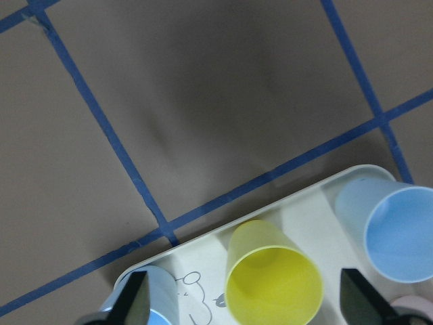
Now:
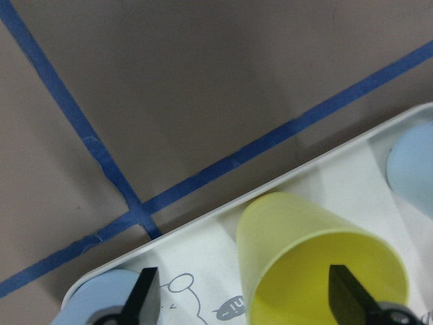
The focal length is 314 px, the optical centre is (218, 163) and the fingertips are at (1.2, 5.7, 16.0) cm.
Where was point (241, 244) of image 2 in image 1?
[227, 253]
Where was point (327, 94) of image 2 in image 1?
[291, 156]
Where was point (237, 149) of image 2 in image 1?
[230, 190]
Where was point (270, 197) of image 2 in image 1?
[251, 223]
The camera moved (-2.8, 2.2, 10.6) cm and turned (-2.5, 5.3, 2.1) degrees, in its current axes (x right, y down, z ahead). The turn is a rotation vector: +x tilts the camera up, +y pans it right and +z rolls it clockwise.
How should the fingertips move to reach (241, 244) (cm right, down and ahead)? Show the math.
Match in image 1: (227, 253)
Lens distortion: small
Without the rotation = (227, 253) rotated by (2.5, -5.3, -2.1) degrees = (201, 239)
Shift in x = 201 − 241 = -40 px
Pixels from centre = 201 − 218 = -17 px
Depth = (focal length × move right − pixels from centre × move ahead) ÷ shift = (314 × (-2.8) − (-17) × 10.6) ÷ (-40) = (-879.2 − (-180.2)) ÷ (-40) = -699 ÷ (-40) = 17.5 cm
Right of the camera = (x − centre x) × depth ÷ focal length = (241 − 218) × 17.5 ÷ 314 = 1.3 cm
Down from the camera = (y − centre y) × depth ÷ focal length = (244 − 163) × 17.5 ÷ 314 = 4.5 cm
Offset = (right, down, depth) − fingertips = (1.3, 4.5, 17.5) − (1.2, 5.7, 16.0) = (0.1, -1.2, 1.5) cm
Would closing now pinch that exact spot? no
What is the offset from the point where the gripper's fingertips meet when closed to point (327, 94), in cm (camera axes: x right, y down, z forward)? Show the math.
Match in image 1: (291, 156)
Lens distortion: small
Without the rotation = (291, 156) rotated by (2.5, -5.3, -2.1) degrees = (261, 140)
Shift in x = 261 − 327 = -66 px
Pixels from centre = 261 − 218 = 43 px
Depth = (focal length × move right − pixels from centre × move ahead) ÷ shift = (314 × (-2.8) − 43 × 10.6) ÷ (-66) = (-879.2 − 455.8) ÷ (-66) = -1335 ÷ (-66) = 20.2 cm
Right of the camera = (x − centre x) × depth ÷ focal length = (327 − 218) × 20.2 ÷ 314 = 7.0 cm
Down from the camera = (y − centre y) × depth ÷ focal length = (94 − 163) × 20.2 ÷ 314 = -4.4 cm
Offset = (right, down, depth) − fingertips = (7.0, -4.4, 20.2) − (1.2, 5.7, 16.0) = (5.8, -10.1, 4.2) cm
Would closing now pinch that exact spot? no
